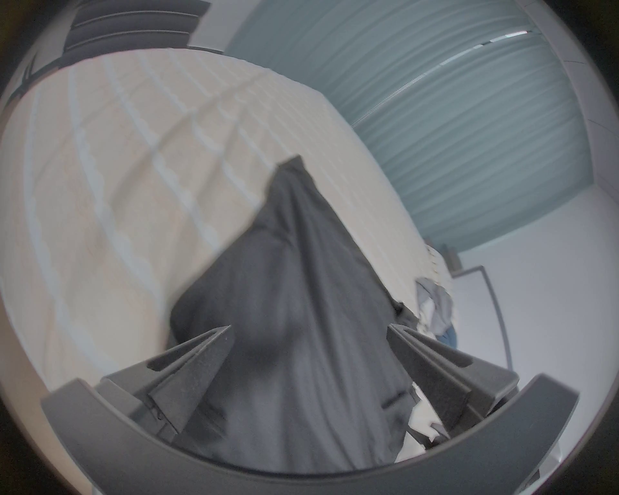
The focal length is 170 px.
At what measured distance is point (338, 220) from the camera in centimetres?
31.1

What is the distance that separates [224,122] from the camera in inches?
8.39

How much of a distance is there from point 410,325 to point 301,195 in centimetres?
41.6

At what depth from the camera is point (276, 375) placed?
142 millimetres

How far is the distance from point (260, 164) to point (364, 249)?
279 mm

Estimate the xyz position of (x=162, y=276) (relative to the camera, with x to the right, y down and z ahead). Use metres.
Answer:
(-0.120, 0.024, 0.112)

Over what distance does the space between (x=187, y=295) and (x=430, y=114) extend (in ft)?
5.43

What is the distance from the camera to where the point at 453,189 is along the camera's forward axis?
3.733 feet

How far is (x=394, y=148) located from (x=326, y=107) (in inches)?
28.95

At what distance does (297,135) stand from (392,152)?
1212 millimetres

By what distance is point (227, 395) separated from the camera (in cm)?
10.5

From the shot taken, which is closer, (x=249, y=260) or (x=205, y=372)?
(x=205, y=372)

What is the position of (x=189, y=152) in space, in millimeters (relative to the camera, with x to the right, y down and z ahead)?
(-142, -115, 159)

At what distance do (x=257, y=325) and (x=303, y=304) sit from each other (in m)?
0.06

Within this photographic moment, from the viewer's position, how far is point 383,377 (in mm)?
257

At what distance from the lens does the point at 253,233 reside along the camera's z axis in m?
0.18

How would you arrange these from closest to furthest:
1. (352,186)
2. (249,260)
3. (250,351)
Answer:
(250,351)
(249,260)
(352,186)

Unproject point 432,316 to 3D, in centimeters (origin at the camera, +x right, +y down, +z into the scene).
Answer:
(45.9, 25.5, 50.9)

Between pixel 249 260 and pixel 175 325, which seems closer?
pixel 175 325

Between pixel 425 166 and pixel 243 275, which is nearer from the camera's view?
pixel 243 275

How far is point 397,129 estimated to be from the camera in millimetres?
1058

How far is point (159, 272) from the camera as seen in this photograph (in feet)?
0.36

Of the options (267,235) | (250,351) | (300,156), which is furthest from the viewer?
(300,156)
